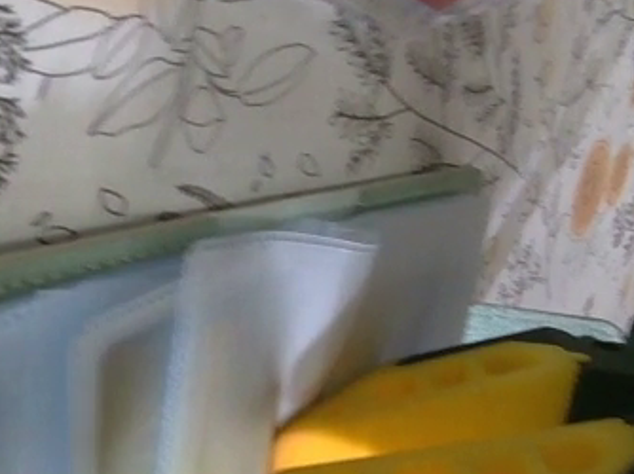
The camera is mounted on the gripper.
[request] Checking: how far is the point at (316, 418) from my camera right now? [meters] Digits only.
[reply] 0.149
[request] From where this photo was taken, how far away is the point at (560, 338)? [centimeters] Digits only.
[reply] 16.8
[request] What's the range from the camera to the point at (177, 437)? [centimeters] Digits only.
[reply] 11.7
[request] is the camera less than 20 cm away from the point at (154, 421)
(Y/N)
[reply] Y
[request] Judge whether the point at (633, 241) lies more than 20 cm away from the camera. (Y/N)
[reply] Y
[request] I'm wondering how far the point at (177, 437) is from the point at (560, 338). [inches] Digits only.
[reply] 3.6
